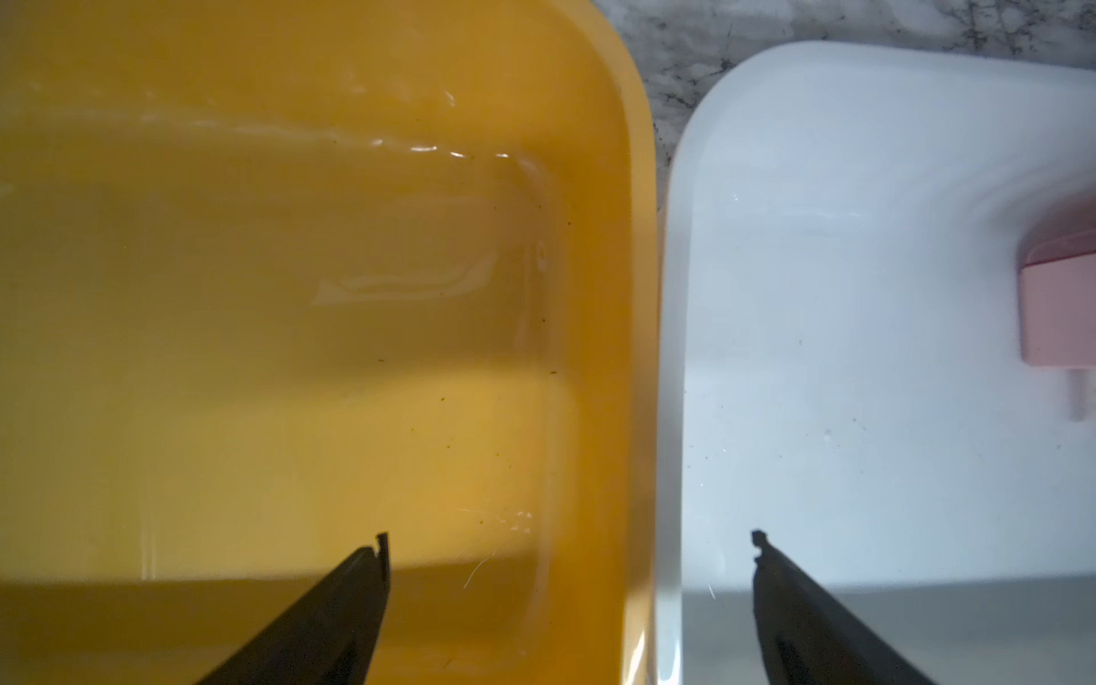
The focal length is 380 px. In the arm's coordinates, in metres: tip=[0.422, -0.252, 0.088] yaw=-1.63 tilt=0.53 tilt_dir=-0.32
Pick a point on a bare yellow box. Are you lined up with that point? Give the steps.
Bare yellow box: pixel (297, 355)
Going straight down, the gripper lands at: (534, 476)
Gap right in the picture ~ -0.099 m
Gap up in the picture ~ 0.050 m
Picture right, in the arm's axes = (cos(yaw), sin(yaw)) = (cos(-1.63), sin(-1.63)) = (-0.059, -0.998)
Picture up, in the arm's axes = (-sin(yaw), cos(yaw)) = (0.998, -0.059)
Move = gap right * picture right + gap up * picture up = -0.099 * (-0.059, -0.998) + 0.050 * (0.998, -0.059) = (0.056, 0.096) m
Goal = tip + move = (0.422, -0.252) + (0.056, 0.096) = (0.478, -0.156) m
Length of the move = sqrt(0.056**2 + 0.096**2) = 0.111 m
Lined up (within 0.02 m)? 0.111 >= 0.02, so no
